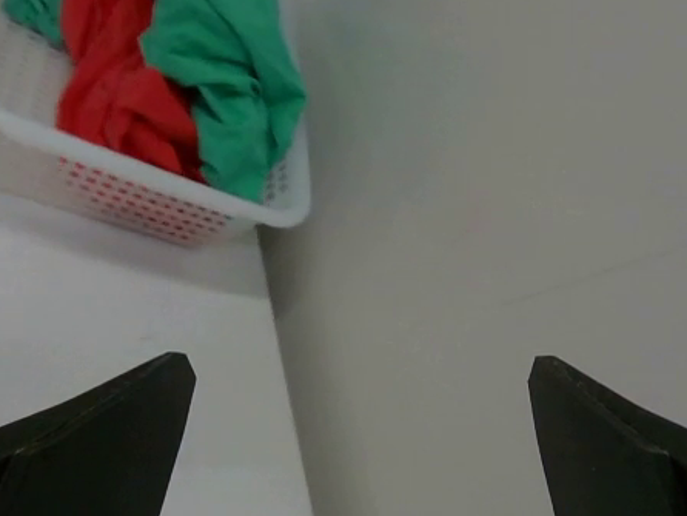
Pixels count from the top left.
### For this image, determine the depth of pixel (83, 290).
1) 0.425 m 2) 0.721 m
1

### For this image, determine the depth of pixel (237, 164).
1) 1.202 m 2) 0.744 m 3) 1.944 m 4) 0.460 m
4

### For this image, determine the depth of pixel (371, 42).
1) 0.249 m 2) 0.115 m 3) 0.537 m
3

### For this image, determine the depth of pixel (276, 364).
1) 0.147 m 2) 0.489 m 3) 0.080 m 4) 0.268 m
2

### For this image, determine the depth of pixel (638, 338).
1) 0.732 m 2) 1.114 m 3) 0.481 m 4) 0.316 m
4

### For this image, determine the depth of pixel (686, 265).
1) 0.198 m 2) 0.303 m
2

